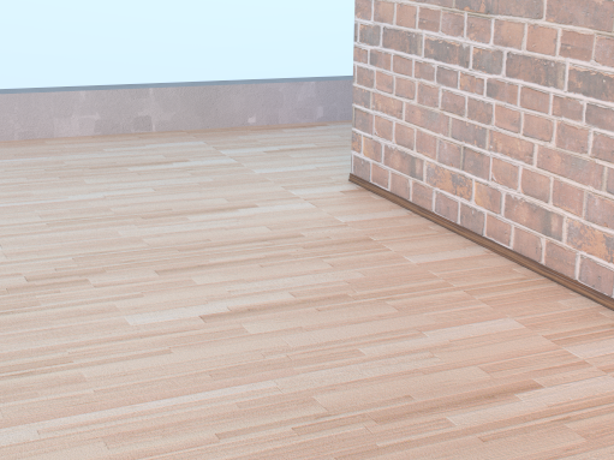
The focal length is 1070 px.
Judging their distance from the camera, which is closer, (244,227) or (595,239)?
(595,239)

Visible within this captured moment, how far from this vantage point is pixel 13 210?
2.46 metres

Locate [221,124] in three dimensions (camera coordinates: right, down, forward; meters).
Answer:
(-0.27, -0.34, 3.48)

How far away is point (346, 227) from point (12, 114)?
132 cm

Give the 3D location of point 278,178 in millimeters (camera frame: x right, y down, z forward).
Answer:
(-74, -135, 2803)

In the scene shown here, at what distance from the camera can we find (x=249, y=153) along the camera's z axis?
3.10 m

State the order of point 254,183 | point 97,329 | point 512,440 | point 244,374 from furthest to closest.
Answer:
point 254,183, point 97,329, point 244,374, point 512,440

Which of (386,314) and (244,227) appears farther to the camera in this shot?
(244,227)

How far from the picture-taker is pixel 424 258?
2.14 metres

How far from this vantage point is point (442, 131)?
2.34 meters

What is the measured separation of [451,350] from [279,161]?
1.41 meters

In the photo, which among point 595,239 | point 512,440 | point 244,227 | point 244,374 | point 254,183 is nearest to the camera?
point 512,440

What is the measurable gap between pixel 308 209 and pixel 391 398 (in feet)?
3.42

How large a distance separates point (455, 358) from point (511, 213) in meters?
0.56

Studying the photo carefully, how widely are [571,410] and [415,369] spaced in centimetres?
25

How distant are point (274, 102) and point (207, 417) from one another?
7.18 feet

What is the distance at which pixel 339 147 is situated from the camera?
3.21 metres

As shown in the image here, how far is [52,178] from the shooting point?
2769mm

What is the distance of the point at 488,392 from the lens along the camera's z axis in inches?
60.0

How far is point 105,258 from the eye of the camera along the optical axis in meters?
2.12

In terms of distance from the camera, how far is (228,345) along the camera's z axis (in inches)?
66.7

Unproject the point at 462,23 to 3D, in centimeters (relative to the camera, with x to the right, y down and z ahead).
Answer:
(33, -44, 222)

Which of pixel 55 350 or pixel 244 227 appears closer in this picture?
pixel 55 350
